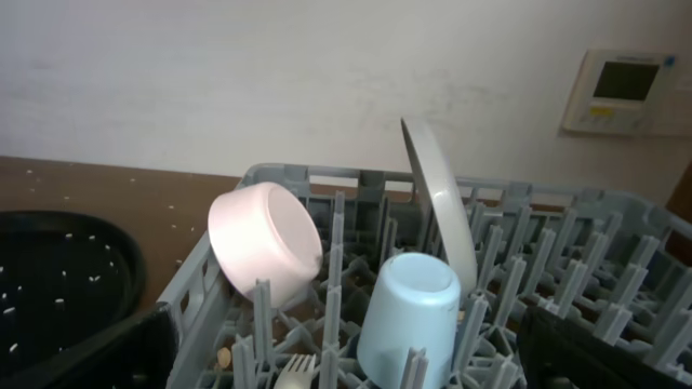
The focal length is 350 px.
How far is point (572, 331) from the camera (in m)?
0.076
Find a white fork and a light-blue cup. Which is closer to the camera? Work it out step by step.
White fork: at (296, 373), depth ≈ 26.5 cm
Light-blue cup: at (412, 313), depth ≈ 23.0 cm
Compare the depths: 23.0 < 26.5
Closer to the camera: light-blue cup
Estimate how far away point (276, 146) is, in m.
0.621
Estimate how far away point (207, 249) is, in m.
0.277
